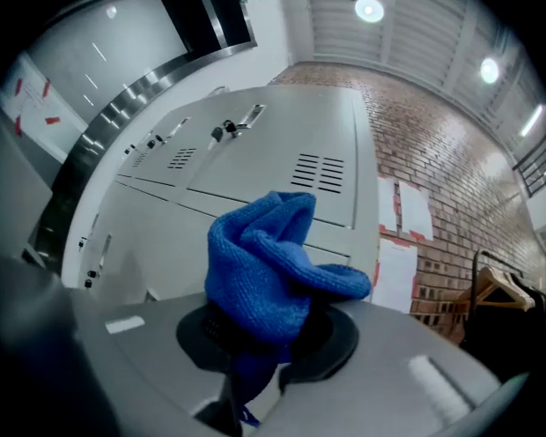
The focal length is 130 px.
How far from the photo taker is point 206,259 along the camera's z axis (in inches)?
5.91

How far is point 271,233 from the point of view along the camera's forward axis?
0.080 m

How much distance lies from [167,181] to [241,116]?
227mm

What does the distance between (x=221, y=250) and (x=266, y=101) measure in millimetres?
395

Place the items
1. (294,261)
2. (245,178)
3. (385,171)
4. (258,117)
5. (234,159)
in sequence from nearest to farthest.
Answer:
(294,261) < (245,178) < (234,159) < (258,117) < (385,171)

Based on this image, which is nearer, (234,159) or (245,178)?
(245,178)

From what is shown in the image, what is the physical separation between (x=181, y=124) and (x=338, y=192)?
52.6 cm

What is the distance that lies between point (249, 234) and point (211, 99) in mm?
626

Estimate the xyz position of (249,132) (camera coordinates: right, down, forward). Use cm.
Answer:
(-4.6, -17.1, 23.5)

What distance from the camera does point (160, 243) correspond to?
17.3 cm

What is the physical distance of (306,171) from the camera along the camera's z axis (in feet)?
0.570

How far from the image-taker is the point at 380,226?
1.667ft

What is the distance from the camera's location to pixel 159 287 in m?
0.146

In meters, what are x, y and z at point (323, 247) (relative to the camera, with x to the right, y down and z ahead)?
(0.053, 0.030, 0.133)

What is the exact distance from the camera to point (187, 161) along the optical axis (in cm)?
23.9

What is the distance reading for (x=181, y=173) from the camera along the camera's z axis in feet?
0.745

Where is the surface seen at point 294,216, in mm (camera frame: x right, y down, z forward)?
(15, -1, 89)

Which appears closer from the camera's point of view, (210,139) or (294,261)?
(294,261)

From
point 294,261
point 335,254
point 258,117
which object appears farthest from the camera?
point 258,117

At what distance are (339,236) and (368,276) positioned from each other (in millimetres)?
51

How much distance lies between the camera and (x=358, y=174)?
0.518 feet

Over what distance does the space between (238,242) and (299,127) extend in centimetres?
24.1

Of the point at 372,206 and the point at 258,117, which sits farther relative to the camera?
the point at 258,117
